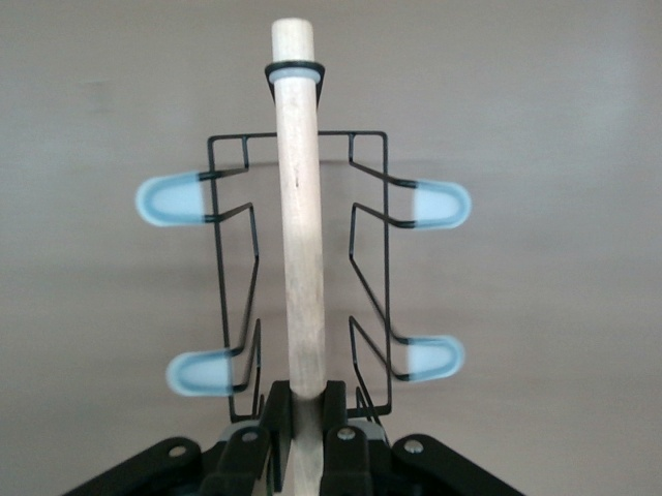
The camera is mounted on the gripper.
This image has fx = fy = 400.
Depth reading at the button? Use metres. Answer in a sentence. There isn't a button in this view.
